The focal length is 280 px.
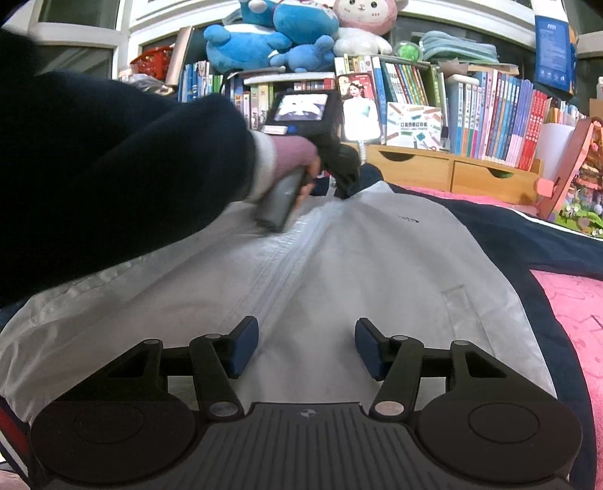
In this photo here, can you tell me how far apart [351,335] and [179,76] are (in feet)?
2.090

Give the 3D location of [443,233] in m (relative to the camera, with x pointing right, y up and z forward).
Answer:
(0.142, 0.026, 0.272)

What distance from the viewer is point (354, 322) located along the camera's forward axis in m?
0.146

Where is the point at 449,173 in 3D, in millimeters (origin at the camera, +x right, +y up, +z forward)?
(291, 174, 512)

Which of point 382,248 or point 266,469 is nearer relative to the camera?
point 266,469

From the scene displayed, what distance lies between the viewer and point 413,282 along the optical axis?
183 mm

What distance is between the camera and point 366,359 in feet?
0.376

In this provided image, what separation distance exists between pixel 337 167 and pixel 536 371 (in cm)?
30.1

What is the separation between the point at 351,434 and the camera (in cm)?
4.8

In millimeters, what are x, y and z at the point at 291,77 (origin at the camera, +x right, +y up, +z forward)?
(-35, 379, 505)

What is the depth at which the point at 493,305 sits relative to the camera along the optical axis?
0.535 ft

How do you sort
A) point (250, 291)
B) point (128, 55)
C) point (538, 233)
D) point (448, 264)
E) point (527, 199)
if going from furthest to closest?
point (128, 55) > point (527, 199) > point (538, 233) > point (448, 264) > point (250, 291)

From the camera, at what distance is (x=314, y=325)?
14.5cm

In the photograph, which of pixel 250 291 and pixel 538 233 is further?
pixel 538 233

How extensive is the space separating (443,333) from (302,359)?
82 millimetres

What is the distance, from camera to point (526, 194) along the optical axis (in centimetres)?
48.3

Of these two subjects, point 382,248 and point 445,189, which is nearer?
point 382,248

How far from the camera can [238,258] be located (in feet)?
0.682

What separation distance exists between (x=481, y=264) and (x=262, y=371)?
200 millimetres

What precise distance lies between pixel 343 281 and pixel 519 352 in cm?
12.2

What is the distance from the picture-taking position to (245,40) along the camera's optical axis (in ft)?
1.521

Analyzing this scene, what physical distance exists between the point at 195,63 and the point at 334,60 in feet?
1.016

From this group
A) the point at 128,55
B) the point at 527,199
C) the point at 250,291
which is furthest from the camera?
the point at 128,55
